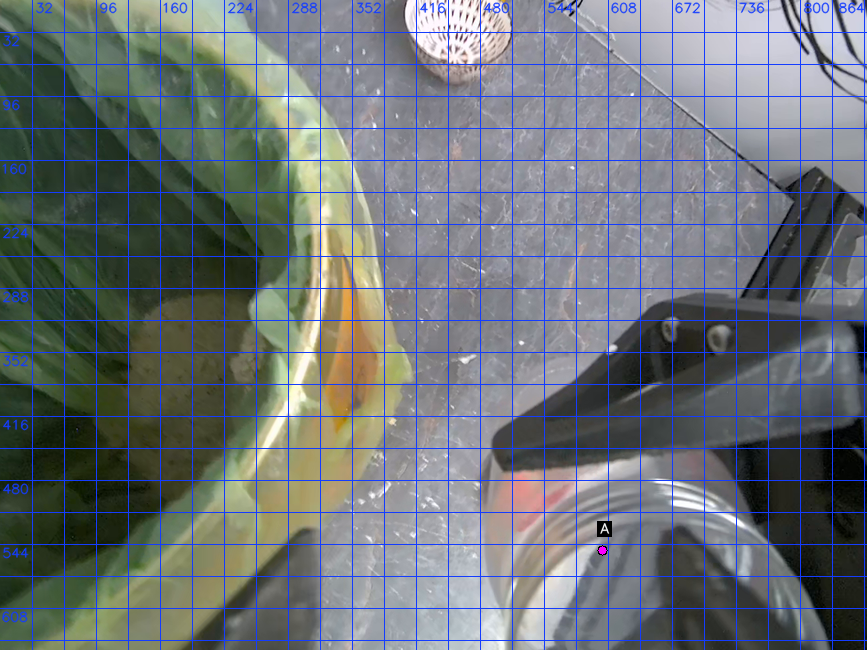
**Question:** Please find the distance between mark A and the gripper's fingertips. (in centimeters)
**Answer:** Mark A is 2.4 centimetres away.

